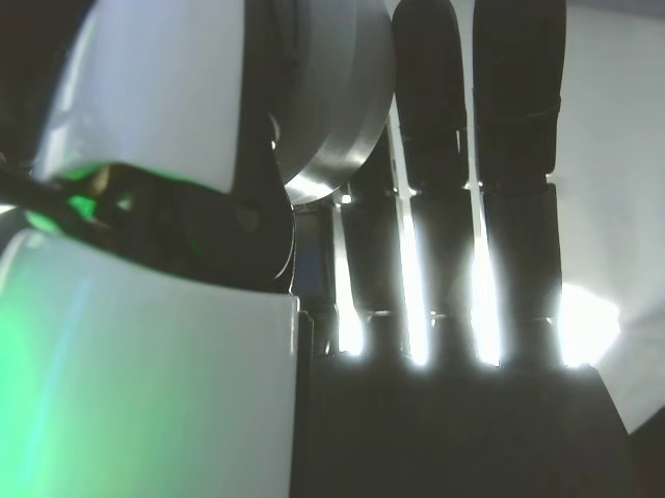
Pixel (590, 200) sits 0.266 metres from the camera.
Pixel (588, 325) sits 0.279 metres from the camera.
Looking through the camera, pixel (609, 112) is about 0.251 metres away.
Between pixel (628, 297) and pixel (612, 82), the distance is 0.174 metres.
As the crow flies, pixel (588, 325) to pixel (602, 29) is 0.240 metres.
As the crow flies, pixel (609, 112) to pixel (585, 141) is 0.027 metres.
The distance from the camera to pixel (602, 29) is 0.240 metres.
